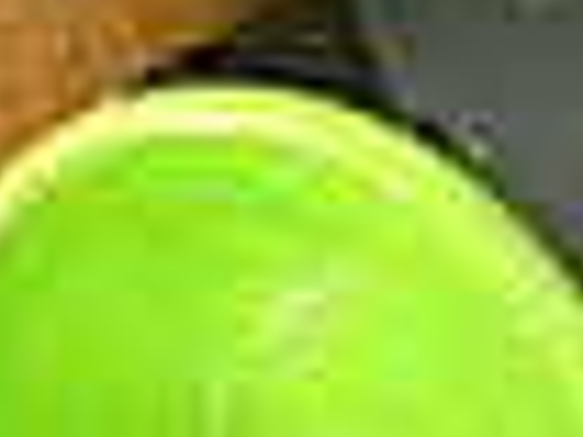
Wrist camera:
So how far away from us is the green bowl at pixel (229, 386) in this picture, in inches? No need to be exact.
The camera sees the green bowl at pixel (229, 386) at a depth of 8 inches.
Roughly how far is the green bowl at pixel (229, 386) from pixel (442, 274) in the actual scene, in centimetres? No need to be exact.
The green bowl at pixel (229, 386) and pixel (442, 274) are 5 centimetres apart.
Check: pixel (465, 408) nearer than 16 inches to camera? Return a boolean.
true
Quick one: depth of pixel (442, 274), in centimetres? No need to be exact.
From where the picture was taken, pixel (442, 274) is about 16 centimetres away.
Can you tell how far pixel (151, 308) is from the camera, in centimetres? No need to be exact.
In camera coordinates, pixel (151, 308) has a depth of 18 centimetres.
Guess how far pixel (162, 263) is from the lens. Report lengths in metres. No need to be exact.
Pixel (162, 263) lies at roughly 0.18 metres from the camera.
